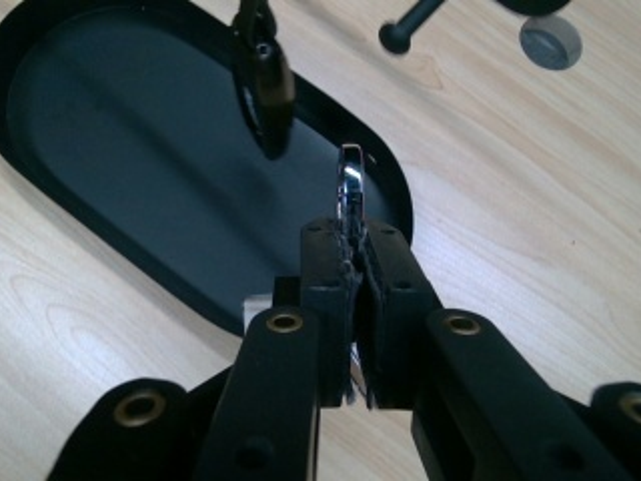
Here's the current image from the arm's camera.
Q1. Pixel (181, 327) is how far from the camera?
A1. 268 millimetres.

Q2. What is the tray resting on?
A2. The tray is on a light wood-grain surface.

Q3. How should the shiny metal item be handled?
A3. Grip firmly so it doesn't slip.

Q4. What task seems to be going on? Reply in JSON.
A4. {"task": "moving a shiny metal item with the gripper"}

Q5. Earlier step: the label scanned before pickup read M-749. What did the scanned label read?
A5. The scanned label read M-749.

